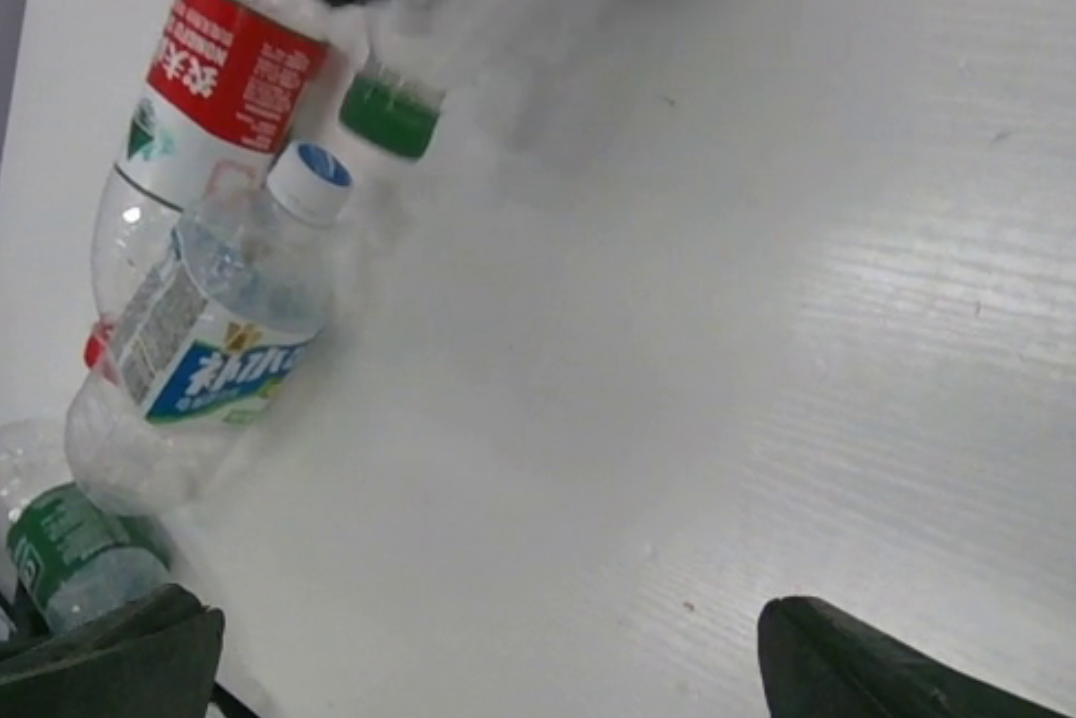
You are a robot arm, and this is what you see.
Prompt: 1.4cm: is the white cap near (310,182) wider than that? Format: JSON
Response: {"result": true}

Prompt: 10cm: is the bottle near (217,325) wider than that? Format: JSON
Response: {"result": false}

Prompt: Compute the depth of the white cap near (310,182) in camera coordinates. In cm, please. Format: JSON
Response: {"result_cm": 37.1}

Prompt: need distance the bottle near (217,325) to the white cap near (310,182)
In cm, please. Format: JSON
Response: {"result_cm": 6.9}

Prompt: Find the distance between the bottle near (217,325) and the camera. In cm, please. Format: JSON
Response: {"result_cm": 38.6}

